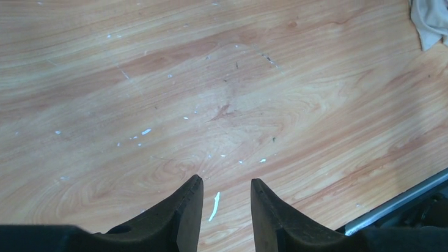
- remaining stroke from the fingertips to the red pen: red pen not found
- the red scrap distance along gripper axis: red scrap not visible
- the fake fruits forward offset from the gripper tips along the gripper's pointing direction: can't see any fake fruits
